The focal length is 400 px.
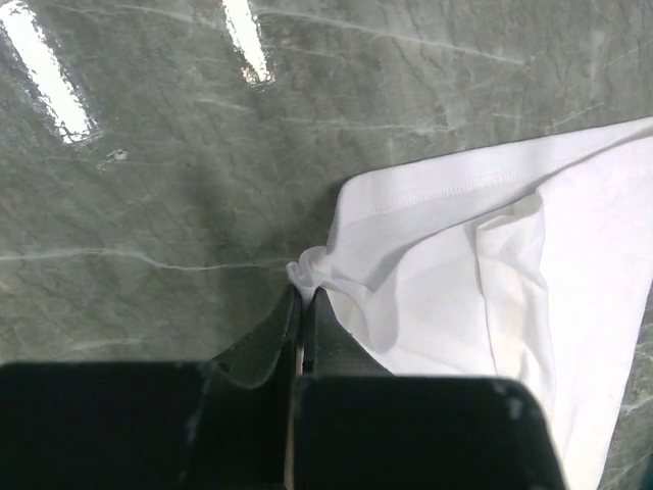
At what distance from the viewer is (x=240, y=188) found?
166 mm

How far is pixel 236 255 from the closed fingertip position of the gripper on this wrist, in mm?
46

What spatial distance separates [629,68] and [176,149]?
23.1 cm

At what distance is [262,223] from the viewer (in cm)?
17.6

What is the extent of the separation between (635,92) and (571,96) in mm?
45

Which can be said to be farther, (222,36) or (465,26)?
(465,26)

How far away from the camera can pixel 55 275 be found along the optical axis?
156 mm

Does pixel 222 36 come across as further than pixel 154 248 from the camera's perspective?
No

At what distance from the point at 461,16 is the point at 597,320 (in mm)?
228

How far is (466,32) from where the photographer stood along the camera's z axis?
0.17 metres

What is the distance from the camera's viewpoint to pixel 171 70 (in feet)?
0.46

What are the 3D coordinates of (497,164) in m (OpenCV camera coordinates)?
(0.088, -0.042, 0.203)

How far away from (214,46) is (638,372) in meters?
0.42

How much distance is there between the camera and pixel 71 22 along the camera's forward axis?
12.7cm

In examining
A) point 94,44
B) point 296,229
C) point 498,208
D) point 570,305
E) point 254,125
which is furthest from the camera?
point 570,305

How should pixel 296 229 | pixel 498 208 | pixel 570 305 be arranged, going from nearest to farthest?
pixel 296 229, pixel 498 208, pixel 570 305

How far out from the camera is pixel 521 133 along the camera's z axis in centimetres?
20.2

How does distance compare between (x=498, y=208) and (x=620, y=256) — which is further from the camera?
(x=620, y=256)

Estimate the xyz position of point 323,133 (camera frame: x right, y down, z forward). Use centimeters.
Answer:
(0.0, -4.8, 16.8)

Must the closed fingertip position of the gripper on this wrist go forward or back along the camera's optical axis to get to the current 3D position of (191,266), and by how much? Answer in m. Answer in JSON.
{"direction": "forward", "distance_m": 0.024}

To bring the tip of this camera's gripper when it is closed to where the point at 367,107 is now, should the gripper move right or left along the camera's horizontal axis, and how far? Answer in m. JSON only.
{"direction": "right", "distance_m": 0.024}

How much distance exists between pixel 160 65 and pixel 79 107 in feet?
0.10

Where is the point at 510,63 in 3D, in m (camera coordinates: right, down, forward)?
(0.086, -0.085, 0.184)

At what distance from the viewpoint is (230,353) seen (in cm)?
8.5

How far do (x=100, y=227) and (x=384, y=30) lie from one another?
137 millimetres

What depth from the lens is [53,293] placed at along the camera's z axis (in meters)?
0.16

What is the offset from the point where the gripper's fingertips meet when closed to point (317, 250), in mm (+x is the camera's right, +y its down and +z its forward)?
(3, -16, 38)
